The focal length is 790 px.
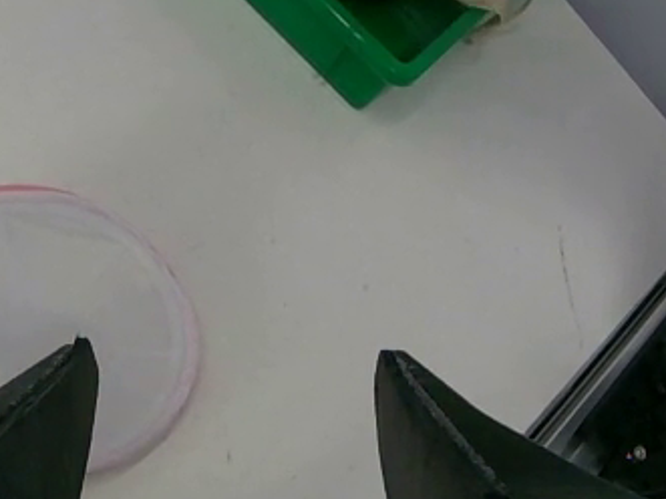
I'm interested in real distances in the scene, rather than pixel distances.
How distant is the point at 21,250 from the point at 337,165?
0.22m

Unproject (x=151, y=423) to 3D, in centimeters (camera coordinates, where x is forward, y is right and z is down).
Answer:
(40.2, -9.5, 9.1)

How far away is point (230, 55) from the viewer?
1.763 ft

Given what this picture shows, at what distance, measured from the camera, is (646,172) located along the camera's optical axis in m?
0.71

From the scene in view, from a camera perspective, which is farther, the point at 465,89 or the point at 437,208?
the point at 465,89

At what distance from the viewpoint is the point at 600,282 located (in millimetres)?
618

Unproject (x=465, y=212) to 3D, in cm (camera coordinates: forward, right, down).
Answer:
(58.1, 9.5, -2.7)

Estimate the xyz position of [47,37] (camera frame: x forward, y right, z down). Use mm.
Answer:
(474, -176, -131)

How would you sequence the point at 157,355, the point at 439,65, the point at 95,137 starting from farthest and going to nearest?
the point at 439,65 > the point at 95,137 > the point at 157,355

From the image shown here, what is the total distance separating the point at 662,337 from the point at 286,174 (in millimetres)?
310

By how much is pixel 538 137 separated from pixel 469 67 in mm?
80

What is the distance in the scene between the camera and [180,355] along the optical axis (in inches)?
16.80

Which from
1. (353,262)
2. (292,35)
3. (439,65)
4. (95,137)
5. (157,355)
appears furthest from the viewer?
(439,65)

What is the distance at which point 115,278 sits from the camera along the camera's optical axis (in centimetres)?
42.7

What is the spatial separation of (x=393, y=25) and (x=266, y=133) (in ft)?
0.54

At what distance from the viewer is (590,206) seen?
650 mm

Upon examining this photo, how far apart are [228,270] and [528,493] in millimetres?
392

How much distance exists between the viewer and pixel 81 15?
0.49 meters

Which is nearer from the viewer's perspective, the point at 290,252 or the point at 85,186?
the point at 85,186

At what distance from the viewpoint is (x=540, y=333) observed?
1.852 feet

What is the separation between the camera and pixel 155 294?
1.427ft

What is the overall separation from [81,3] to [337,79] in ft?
0.59
